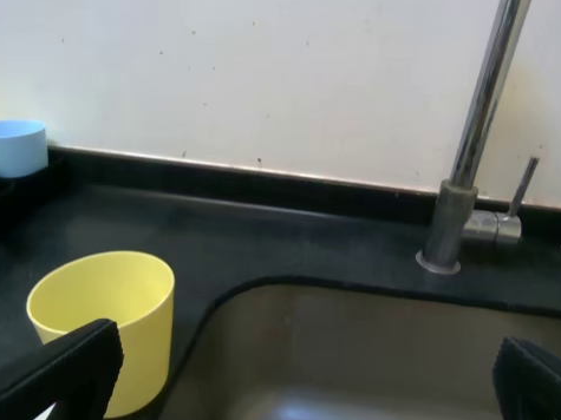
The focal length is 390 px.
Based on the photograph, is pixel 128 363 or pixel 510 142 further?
pixel 510 142

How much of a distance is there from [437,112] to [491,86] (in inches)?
4.98

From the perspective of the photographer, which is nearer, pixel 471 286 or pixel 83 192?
pixel 471 286

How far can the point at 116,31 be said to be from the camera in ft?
1.636

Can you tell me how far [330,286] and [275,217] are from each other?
0.153 m

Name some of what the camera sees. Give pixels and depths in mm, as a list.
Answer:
- metal faucet (477, 128): 370 mm

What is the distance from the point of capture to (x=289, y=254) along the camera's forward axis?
0.443 meters

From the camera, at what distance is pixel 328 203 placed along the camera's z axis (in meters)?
0.533

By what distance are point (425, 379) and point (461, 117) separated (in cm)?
32.2

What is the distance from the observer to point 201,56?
0.496 m

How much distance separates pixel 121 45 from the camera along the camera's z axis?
0.505 metres

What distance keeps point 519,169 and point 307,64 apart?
1.041ft

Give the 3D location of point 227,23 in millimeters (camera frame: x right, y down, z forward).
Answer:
(-64, -228, 476)

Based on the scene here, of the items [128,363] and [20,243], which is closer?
[128,363]

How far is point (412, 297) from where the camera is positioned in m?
0.394

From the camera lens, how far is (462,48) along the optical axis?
1.472ft

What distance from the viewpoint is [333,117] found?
502mm

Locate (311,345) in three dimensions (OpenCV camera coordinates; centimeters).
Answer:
(3.4, 15.0, 42.5)
